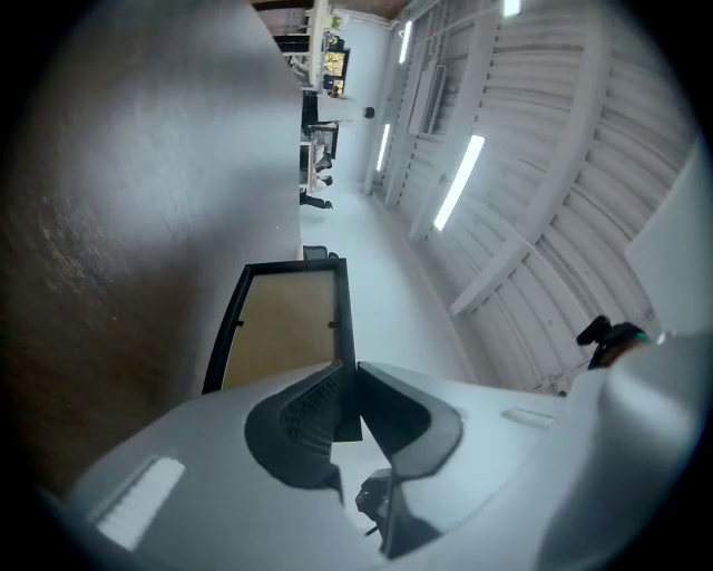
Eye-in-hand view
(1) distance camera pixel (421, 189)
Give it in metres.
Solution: About 3.00m.
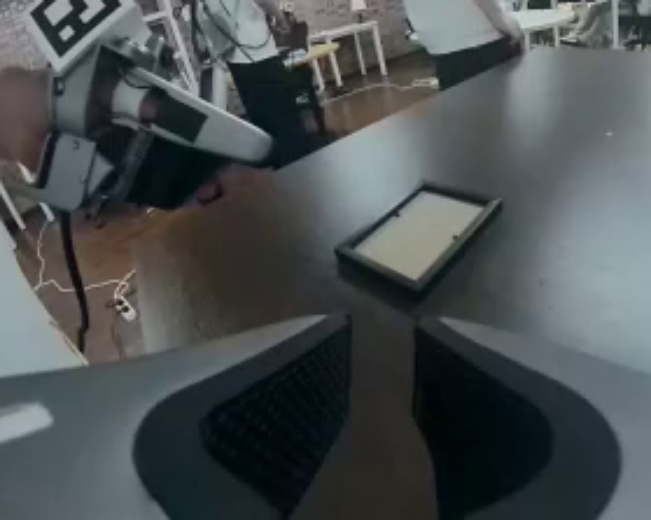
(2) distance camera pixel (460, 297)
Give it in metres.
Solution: About 0.28m.
